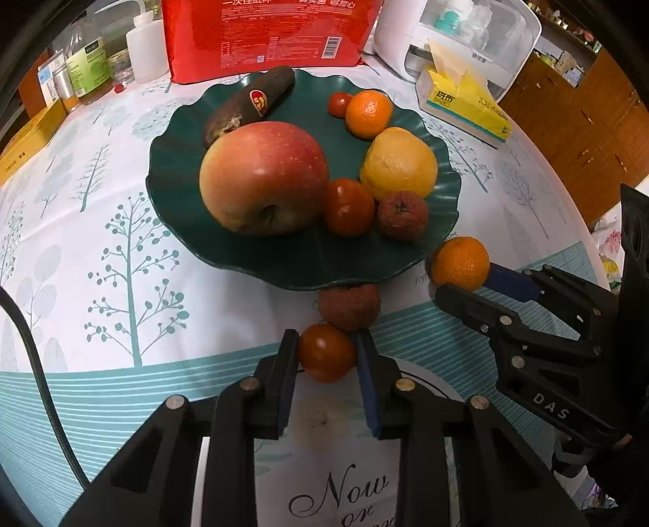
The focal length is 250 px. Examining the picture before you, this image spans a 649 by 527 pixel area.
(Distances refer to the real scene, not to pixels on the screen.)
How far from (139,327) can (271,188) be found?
0.359ft

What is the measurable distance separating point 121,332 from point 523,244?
0.346 m

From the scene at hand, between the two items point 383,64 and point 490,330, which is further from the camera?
point 383,64

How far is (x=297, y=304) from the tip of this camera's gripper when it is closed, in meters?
0.024

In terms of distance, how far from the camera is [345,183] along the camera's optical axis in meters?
0.137

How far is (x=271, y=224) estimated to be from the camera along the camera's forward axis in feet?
0.387

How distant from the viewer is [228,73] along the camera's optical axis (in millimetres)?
225

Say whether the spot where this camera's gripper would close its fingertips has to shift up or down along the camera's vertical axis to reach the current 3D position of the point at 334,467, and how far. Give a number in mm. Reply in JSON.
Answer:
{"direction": "down", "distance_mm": 69}

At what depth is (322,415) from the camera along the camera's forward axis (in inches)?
4.57

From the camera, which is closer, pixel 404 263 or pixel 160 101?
pixel 404 263

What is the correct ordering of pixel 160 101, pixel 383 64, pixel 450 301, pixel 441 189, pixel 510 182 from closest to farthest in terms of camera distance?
pixel 450 301 → pixel 441 189 → pixel 160 101 → pixel 510 182 → pixel 383 64

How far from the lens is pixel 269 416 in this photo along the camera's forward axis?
0.067m

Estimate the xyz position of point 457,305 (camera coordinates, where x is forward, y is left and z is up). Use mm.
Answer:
(129, -77, -18)

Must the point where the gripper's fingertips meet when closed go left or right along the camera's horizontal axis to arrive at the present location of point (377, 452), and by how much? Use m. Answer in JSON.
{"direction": "right", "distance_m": 0.030}

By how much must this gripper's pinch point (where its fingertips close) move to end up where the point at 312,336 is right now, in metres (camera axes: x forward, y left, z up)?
(-0.019, 0.005, 0.007)

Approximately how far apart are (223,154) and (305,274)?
7.0cm

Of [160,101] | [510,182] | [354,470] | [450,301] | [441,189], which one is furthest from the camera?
[510,182]

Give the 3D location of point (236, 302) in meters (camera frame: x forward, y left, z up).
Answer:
(0.132, 0.048, -0.015)

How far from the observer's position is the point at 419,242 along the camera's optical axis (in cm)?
14.4

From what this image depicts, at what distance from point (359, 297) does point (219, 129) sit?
12.6 centimetres

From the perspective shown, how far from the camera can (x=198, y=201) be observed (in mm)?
132

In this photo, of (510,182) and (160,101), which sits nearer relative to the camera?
(160,101)

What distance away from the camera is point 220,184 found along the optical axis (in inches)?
3.81

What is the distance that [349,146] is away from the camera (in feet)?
0.612

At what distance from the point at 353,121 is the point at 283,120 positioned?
63 millimetres

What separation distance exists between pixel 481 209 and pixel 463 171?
50 millimetres

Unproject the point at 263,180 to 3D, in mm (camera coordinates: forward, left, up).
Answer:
(97, 25, 39)
